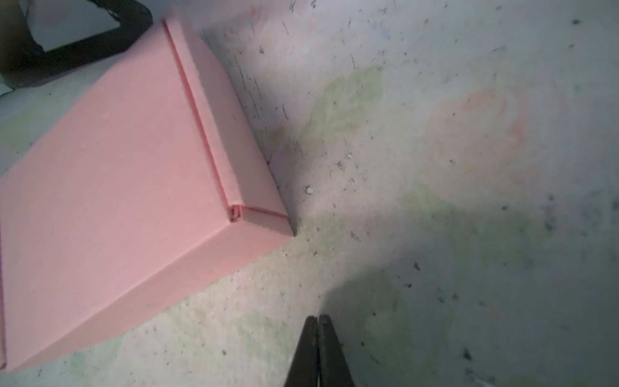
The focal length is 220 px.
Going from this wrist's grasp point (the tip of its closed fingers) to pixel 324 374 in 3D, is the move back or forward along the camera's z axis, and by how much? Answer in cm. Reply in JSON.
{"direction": "back", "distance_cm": 3.0}

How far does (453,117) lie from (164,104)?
0.127 meters

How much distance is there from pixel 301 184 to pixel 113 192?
0.086m

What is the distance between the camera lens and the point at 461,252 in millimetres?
88

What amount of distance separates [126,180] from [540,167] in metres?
0.171

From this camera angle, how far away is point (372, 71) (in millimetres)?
109

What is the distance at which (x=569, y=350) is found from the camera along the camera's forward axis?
75 mm

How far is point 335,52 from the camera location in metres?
0.117

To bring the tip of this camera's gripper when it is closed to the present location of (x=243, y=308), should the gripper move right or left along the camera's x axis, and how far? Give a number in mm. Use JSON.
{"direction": "left", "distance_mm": 37}

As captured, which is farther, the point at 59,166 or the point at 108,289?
the point at 59,166

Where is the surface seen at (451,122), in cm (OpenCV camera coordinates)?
(6.0, -3.3, 9.5)

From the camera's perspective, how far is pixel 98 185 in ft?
0.339

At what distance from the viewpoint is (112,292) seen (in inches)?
3.52

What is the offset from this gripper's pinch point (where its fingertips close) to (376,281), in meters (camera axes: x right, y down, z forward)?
(0.028, -0.018, 0.002)

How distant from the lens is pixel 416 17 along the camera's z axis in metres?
0.106

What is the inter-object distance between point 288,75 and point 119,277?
0.121 meters

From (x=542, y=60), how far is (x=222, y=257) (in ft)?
0.499

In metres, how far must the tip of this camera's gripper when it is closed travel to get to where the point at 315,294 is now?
0.014

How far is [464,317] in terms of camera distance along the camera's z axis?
0.279 feet

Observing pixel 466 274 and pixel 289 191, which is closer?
pixel 466 274

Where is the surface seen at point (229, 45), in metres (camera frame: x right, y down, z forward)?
(-0.056, -0.096, 0.142)

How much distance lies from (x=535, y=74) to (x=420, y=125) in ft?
0.148

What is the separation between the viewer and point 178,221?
3.25 inches

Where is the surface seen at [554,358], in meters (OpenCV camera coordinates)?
(0.083, 0.051, 0.076)
